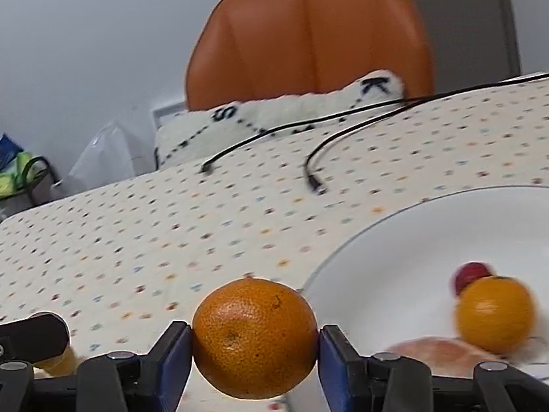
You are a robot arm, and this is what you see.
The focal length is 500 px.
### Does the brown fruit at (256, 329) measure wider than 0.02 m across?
yep

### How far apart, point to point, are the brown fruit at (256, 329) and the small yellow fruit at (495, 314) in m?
~0.125 m

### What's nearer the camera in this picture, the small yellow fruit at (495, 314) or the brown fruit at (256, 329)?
the brown fruit

